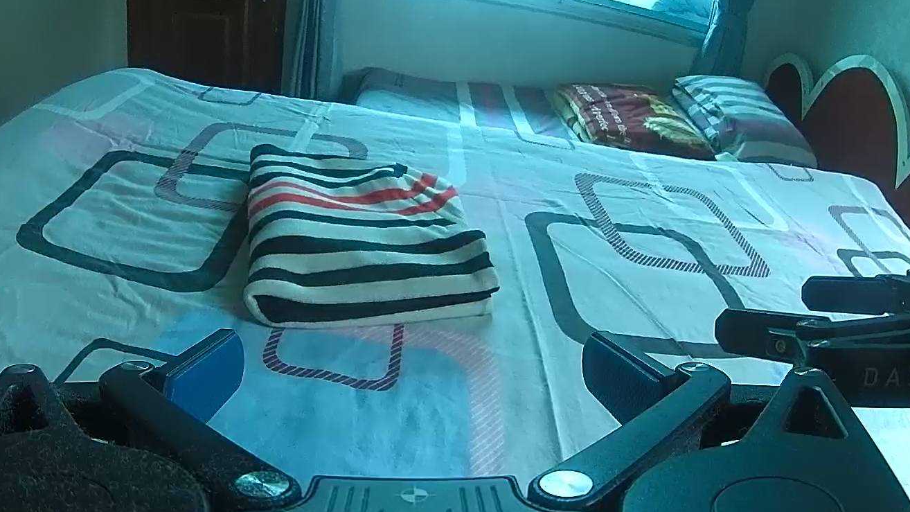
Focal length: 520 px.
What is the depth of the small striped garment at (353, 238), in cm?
47.6
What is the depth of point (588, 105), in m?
1.785
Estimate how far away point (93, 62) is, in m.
1.957
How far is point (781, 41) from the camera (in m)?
1.980
